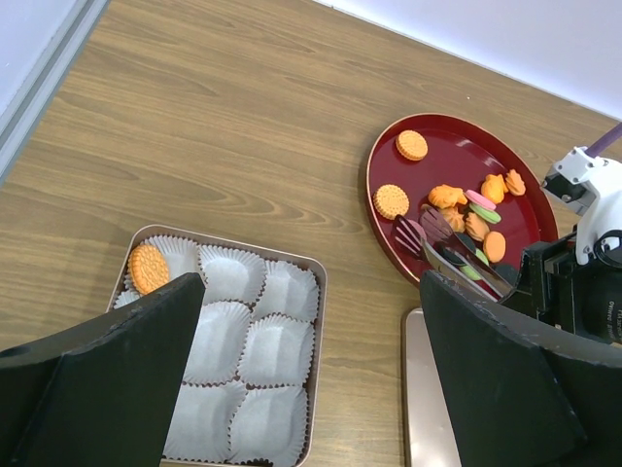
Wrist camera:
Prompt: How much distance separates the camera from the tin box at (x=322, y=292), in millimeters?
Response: 386

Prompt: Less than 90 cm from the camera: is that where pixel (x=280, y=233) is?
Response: Yes.

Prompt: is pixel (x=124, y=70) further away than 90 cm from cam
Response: No.

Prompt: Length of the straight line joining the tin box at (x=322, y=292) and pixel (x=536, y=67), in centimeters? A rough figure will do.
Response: 64

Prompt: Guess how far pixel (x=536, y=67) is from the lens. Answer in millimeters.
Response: 709

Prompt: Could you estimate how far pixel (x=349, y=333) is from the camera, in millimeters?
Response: 408

